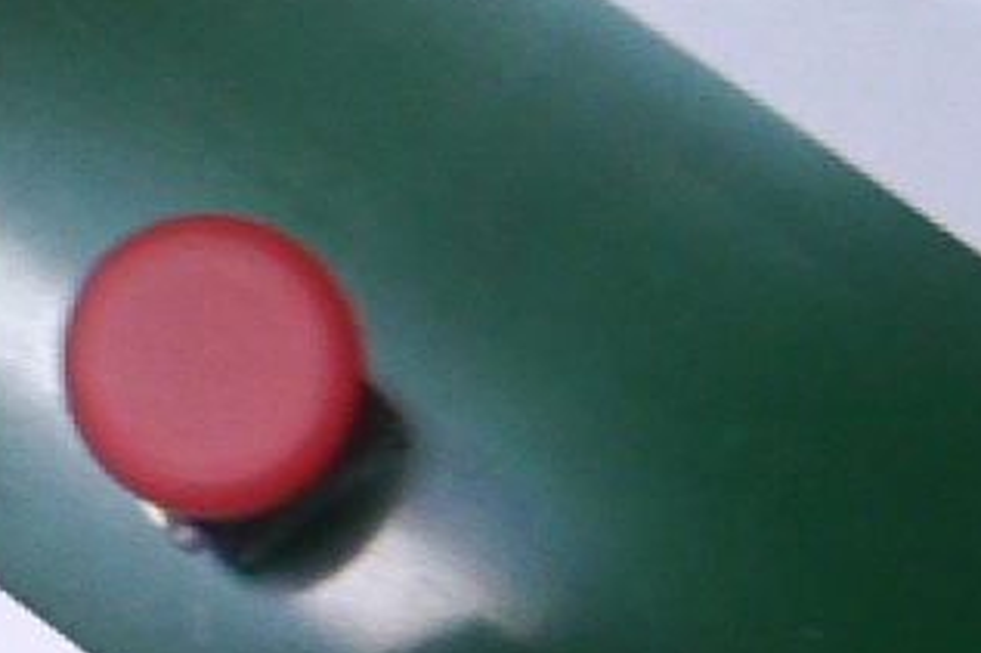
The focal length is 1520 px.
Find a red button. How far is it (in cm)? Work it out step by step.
Pixel: (211, 348)
Edge pixels: (213, 215), (213, 518)
Size in the image = 518 - 215 = 303 px
True size ≈ 3.7 cm
Distance from the camera = focal length × true size / size in the image = 1520 × 3.7 / 303 = 18.6 cm
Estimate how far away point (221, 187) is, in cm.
26.5
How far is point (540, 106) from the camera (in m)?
0.263
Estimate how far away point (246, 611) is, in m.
0.257
